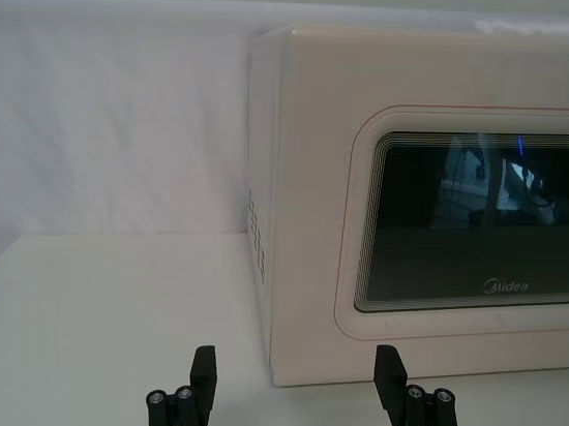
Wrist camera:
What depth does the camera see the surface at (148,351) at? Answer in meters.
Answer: About 0.349 m.
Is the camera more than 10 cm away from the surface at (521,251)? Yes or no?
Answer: Yes.
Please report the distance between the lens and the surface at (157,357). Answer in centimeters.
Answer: About 34.3 cm.
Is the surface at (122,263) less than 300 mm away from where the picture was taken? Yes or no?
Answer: No.
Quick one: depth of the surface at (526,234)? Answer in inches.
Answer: About 11.0 in.
